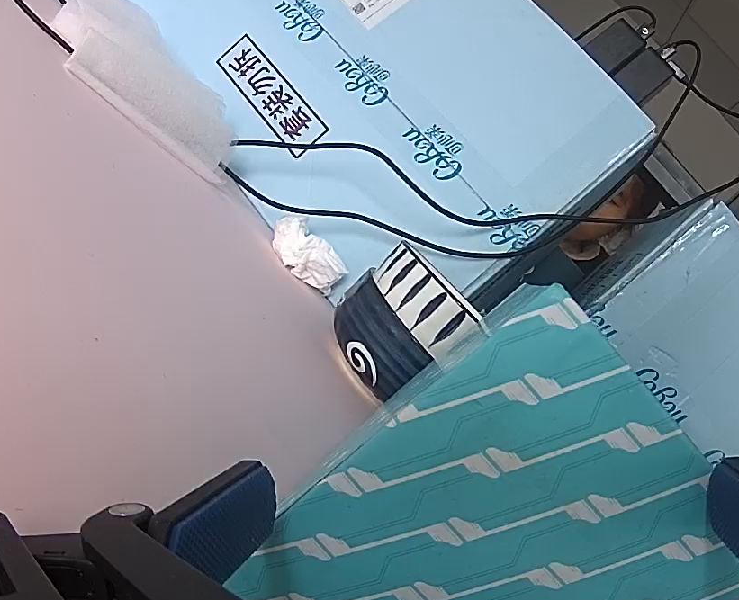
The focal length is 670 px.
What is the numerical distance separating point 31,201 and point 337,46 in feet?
1.16

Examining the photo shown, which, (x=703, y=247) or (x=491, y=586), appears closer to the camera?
(x=491, y=586)

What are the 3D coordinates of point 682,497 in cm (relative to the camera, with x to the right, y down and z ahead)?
(7.0, 4.6, 13.8)

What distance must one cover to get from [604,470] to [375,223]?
1.220ft

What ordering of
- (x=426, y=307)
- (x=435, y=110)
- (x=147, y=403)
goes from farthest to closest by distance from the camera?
(x=435, y=110) → (x=426, y=307) → (x=147, y=403)

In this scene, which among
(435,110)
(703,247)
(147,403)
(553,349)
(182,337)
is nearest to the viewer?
(553,349)

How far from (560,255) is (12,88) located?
1.319 feet

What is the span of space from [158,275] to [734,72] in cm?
390.9

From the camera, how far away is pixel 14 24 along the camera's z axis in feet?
1.11

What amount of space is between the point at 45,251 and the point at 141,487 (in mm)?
99

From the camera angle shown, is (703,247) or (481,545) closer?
(481,545)

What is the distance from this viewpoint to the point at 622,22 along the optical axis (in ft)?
1.95

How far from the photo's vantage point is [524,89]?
49.0cm

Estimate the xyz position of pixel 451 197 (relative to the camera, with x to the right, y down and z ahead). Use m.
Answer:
(0.060, -0.077, 0.501)

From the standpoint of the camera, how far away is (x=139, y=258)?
288 mm

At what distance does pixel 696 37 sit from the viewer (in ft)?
11.15

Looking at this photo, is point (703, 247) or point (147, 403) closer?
point (147, 403)

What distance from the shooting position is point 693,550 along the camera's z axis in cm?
13.5

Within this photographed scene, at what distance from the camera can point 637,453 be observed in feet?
0.46

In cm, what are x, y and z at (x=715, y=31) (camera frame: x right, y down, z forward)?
(184.8, -151.3, 316.5)

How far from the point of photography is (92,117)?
1.181 ft

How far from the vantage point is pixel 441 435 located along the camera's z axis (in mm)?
150

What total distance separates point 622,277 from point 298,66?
12.34 inches
